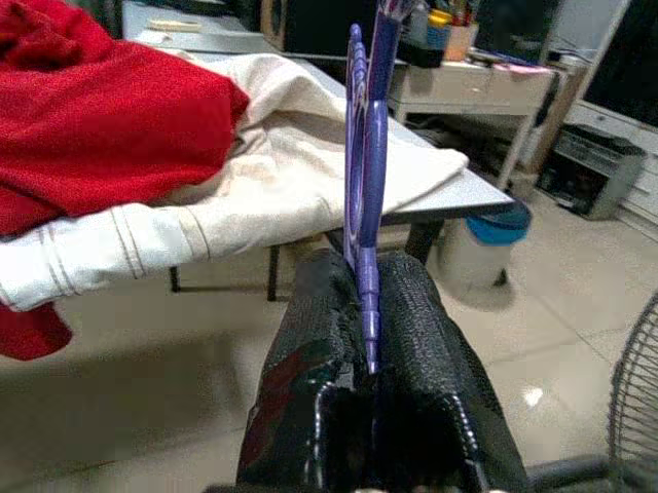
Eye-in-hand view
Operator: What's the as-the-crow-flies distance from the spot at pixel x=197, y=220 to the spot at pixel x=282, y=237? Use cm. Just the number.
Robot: 6.3
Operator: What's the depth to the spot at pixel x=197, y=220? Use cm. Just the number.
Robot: 29.3
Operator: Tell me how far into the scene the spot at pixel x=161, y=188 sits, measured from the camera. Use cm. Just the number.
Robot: 31.0
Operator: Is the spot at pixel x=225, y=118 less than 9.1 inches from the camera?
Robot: No.
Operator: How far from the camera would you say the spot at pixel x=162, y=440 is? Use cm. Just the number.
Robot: 87.4
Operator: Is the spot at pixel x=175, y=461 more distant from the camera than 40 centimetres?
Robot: Yes.
